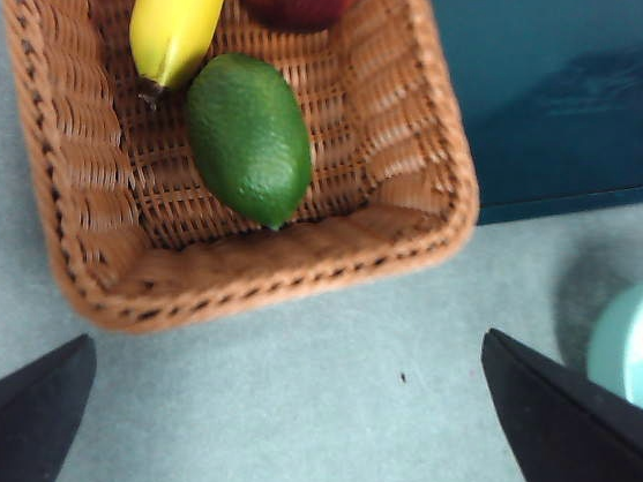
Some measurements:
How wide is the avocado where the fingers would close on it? roughly 57 mm
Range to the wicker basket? roughly 228 mm
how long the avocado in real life roughly 88 mm
